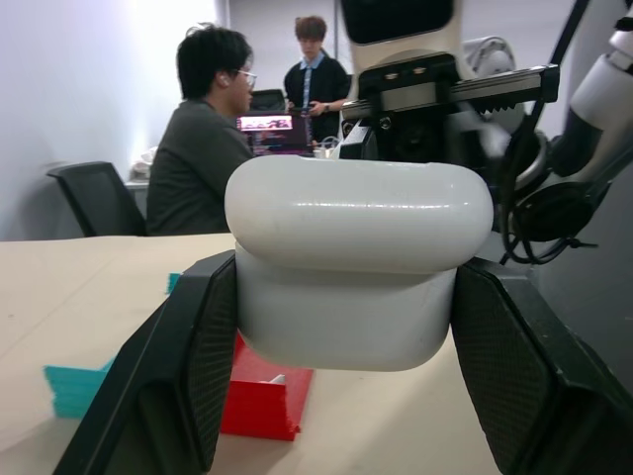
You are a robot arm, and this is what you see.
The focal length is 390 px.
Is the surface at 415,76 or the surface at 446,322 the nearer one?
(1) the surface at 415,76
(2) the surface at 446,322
(2) the surface at 446,322
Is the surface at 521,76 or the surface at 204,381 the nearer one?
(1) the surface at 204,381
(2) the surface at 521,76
(1) the surface at 204,381
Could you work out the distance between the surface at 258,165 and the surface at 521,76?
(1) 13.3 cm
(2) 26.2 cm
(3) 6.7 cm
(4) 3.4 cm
(1) 13.3 cm
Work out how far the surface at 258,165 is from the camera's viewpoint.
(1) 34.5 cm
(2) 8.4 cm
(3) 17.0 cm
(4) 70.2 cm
(2) 8.4 cm
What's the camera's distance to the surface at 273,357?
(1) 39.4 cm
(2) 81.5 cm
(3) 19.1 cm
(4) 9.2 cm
(4) 9.2 cm
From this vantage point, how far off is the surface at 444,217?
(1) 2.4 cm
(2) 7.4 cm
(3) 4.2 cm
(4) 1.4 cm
(2) 7.4 cm
